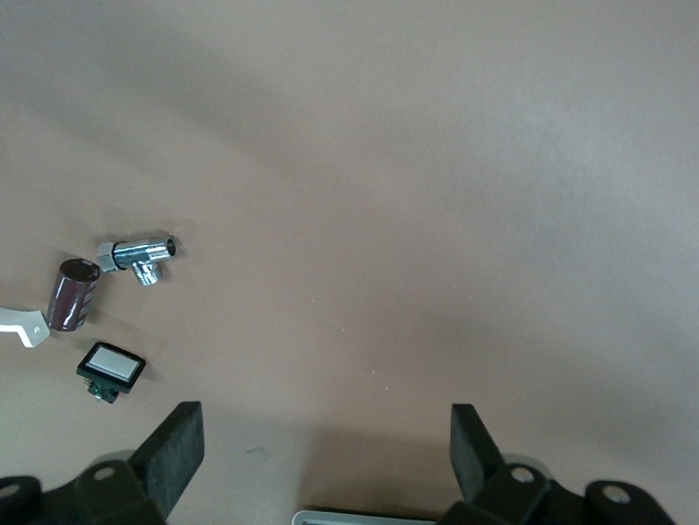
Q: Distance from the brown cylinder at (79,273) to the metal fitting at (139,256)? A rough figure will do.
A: 58 millimeters
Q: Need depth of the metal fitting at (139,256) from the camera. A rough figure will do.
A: 341 millimeters
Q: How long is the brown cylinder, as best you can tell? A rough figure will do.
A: 68 millimeters
